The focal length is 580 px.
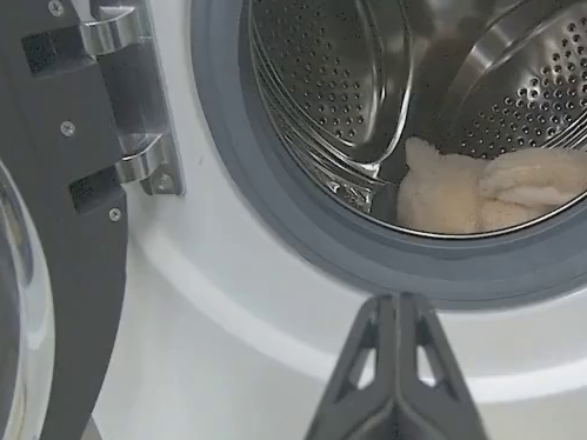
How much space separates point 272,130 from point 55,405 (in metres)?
0.22

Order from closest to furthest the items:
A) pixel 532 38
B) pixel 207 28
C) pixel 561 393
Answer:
pixel 207 28 → pixel 561 393 → pixel 532 38

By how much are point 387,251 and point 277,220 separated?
9.7cm

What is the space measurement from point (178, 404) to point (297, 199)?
0.21 metres

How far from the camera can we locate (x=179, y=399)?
1.612ft

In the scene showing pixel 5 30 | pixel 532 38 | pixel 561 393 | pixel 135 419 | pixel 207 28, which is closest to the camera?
pixel 5 30

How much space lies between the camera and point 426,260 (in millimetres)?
450

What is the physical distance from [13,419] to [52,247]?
105mm

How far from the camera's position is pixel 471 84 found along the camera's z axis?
71.2cm

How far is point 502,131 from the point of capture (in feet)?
2.37

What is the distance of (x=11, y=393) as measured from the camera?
25.5 centimetres

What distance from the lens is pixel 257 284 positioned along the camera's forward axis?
44.3cm

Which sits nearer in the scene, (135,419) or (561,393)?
(561,393)

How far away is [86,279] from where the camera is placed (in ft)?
1.17

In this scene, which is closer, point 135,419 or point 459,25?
point 135,419

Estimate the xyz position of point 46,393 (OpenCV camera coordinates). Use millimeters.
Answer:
(-101, 73, 256)

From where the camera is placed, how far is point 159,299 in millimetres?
442

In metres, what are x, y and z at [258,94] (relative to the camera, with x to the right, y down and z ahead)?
(-0.022, -0.082, 0.403)

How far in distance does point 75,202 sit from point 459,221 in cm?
33.0

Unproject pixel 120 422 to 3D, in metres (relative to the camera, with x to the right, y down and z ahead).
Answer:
(-0.147, 0.175, 0.516)

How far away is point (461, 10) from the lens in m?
0.68

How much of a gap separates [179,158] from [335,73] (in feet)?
1.25

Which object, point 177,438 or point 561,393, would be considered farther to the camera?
point 177,438
